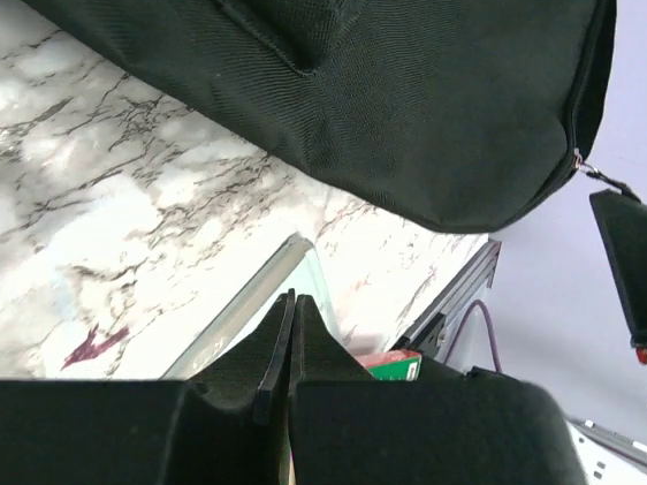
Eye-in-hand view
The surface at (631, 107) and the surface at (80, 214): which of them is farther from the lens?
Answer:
surface at (631, 107)
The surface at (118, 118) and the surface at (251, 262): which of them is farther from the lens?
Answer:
surface at (251, 262)
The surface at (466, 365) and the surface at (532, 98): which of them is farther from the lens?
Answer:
surface at (466, 365)
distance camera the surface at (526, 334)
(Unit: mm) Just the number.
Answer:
782
